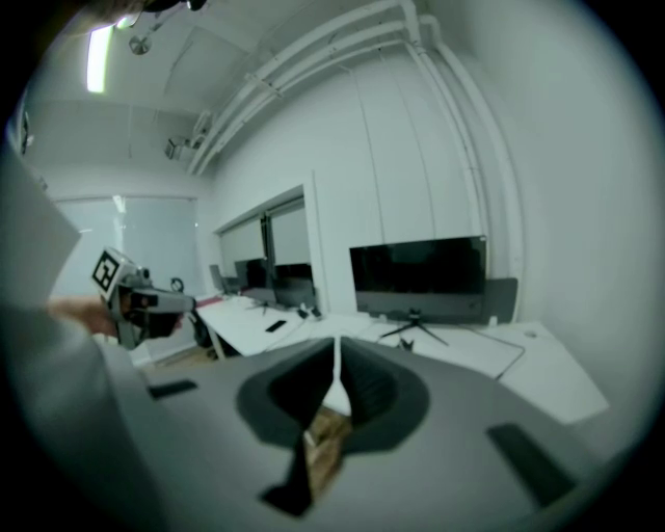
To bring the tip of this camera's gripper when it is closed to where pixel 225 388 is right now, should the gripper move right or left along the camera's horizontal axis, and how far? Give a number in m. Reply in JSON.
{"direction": "left", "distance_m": 0.032}

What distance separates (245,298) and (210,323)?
2.239 feet

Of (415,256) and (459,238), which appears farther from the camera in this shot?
(415,256)

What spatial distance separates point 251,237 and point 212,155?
1.429 metres

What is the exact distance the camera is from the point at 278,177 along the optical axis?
4.393 ft

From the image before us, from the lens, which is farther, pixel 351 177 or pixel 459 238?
pixel 351 177

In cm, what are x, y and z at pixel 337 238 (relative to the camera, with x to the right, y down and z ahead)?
(0.5, -15.6, 109.3)

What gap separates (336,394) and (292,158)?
1.632 metres

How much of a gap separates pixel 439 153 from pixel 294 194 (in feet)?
3.911

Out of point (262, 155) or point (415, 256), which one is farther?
point (262, 155)

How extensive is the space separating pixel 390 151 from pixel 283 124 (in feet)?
4.005

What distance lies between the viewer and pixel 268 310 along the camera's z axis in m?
1.288

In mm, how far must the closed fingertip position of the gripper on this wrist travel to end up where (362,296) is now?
732

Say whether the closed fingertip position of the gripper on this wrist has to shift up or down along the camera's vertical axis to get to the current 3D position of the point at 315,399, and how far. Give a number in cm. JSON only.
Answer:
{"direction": "down", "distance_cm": 3.8}

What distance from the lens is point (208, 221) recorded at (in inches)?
88.72

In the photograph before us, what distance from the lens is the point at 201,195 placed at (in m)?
2.117

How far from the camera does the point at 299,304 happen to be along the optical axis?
122.9cm

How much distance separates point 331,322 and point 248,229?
5.633 ft

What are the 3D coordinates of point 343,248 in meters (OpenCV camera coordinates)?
(0.048, -0.081, 1.078)

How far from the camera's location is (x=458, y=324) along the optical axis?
26.17 inches

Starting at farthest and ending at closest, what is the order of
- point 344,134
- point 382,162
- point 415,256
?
1. point 344,134
2. point 382,162
3. point 415,256

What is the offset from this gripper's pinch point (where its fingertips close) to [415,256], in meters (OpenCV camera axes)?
(0.346, -0.072, 0.525)

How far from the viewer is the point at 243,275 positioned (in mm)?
1345

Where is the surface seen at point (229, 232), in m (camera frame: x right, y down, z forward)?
(-1.769, -0.466, 2.259)

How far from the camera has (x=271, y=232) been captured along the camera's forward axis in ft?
5.670

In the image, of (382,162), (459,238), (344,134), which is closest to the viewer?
(459,238)

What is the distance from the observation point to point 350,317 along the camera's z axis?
1001 millimetres
